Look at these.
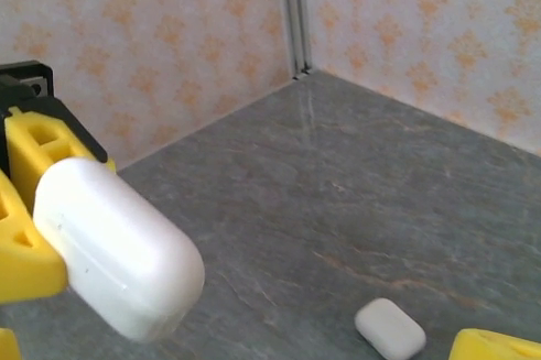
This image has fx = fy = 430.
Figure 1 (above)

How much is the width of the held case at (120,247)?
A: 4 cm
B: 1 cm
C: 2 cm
A: 4 cm
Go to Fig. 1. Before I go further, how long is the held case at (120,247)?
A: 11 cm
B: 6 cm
B: 6 cm
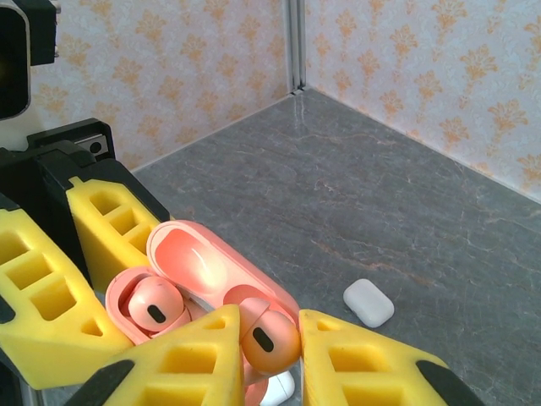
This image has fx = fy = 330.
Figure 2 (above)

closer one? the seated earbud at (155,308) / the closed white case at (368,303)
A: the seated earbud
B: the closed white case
A: the seated earbud
